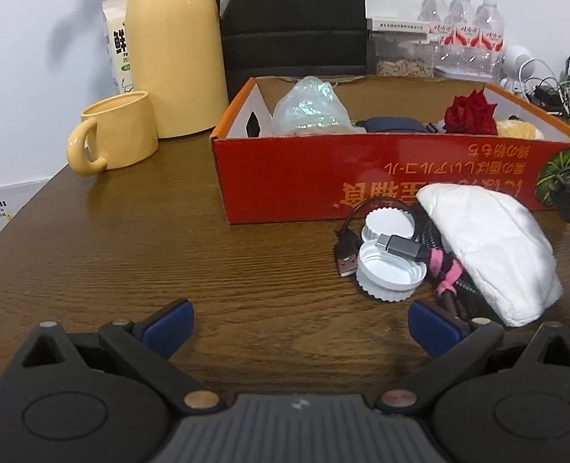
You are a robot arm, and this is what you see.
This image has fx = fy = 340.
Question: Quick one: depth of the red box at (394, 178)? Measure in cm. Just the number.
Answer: 22.8

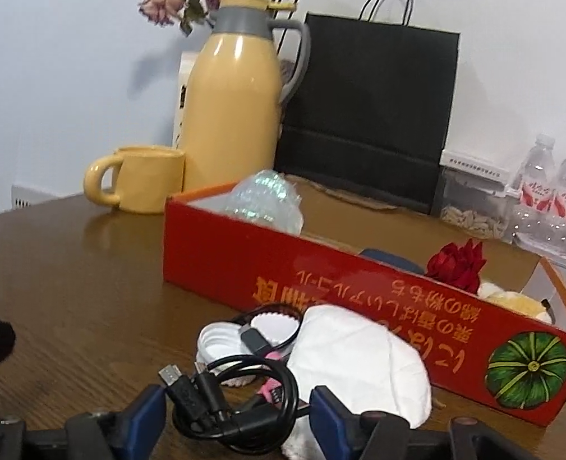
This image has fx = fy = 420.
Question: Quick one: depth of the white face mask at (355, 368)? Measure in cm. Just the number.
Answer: 21.0

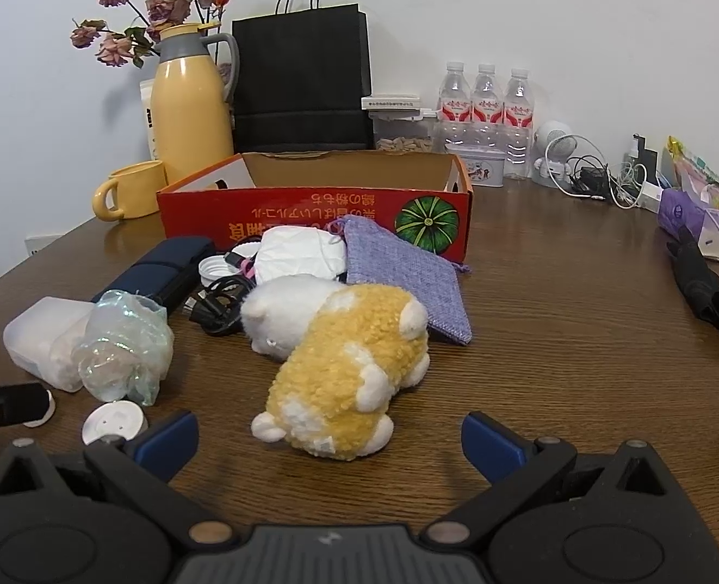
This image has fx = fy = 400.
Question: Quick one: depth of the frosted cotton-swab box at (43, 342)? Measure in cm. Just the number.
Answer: 20.8

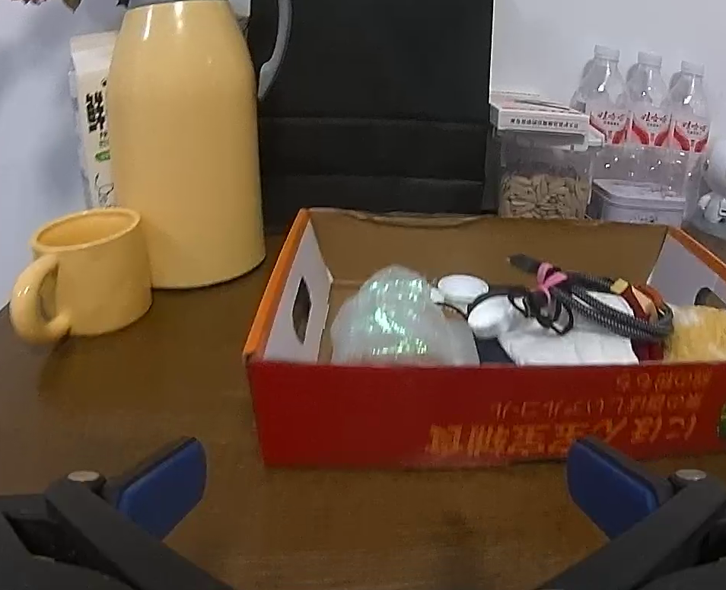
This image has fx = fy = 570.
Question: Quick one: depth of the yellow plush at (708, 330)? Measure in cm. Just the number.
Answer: 31.5

